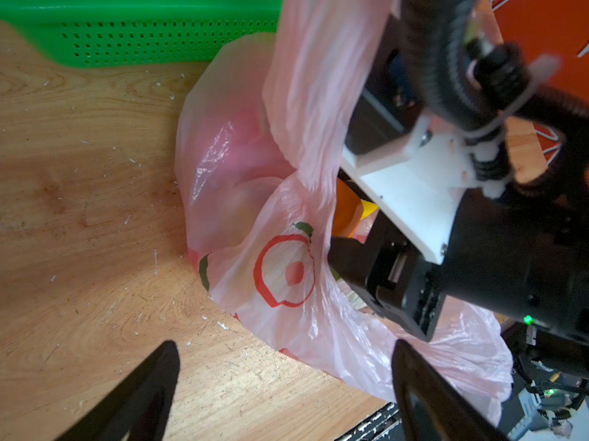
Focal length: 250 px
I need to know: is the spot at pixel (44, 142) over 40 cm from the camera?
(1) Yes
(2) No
2
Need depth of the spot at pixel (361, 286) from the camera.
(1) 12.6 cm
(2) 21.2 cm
1
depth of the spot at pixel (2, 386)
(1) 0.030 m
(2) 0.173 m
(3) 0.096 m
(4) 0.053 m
2
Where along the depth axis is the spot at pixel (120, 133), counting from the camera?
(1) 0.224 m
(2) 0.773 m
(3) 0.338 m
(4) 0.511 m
1
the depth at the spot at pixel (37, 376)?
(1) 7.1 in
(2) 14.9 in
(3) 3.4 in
1
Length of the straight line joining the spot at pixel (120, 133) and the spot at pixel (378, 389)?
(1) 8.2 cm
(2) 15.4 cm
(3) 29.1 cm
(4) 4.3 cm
3
